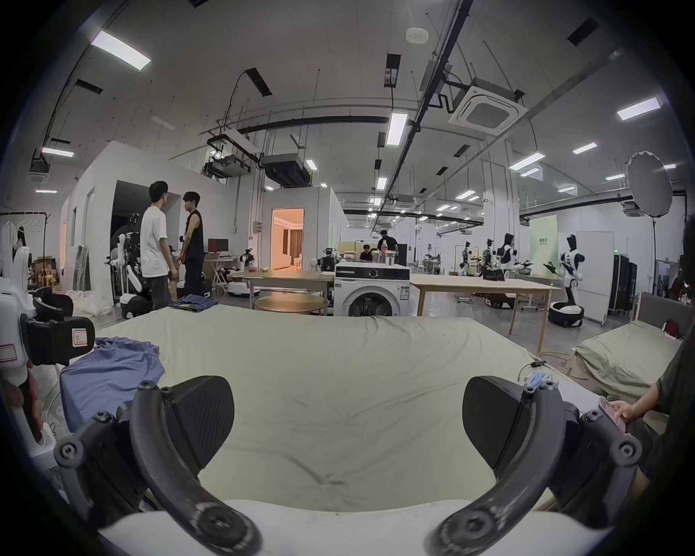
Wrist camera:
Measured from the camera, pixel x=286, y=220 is 6819 mm away.
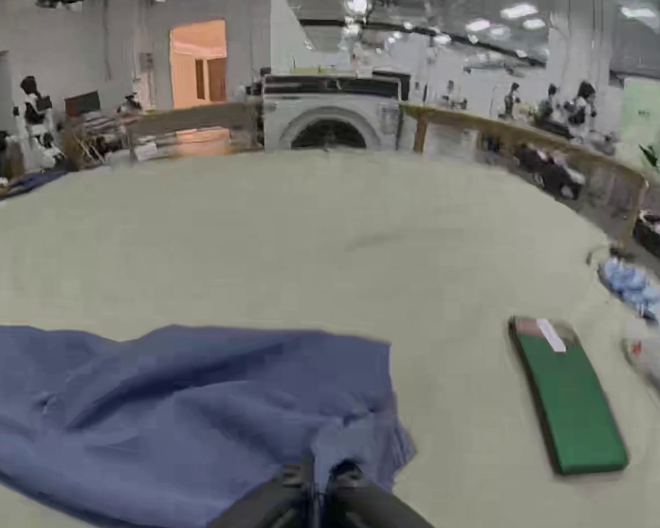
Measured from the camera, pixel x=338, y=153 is 931 mm away.
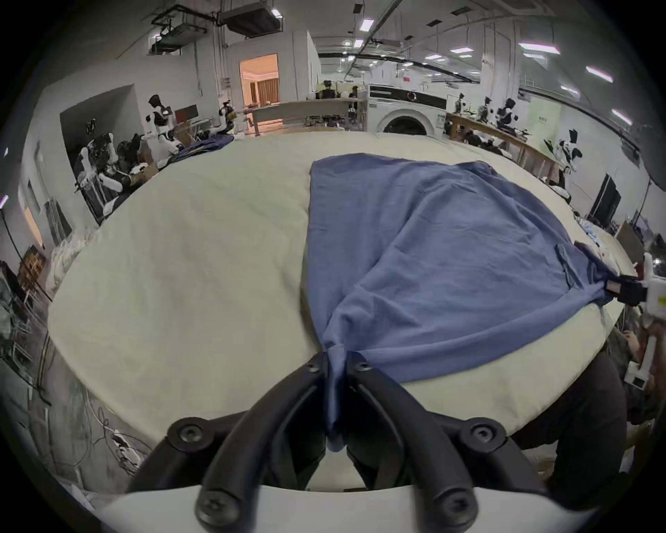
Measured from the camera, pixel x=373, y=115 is 1069 mm away.
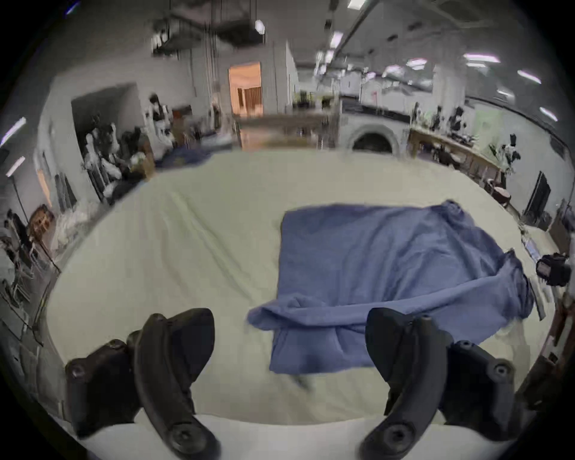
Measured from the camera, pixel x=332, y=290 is 231 mm away.
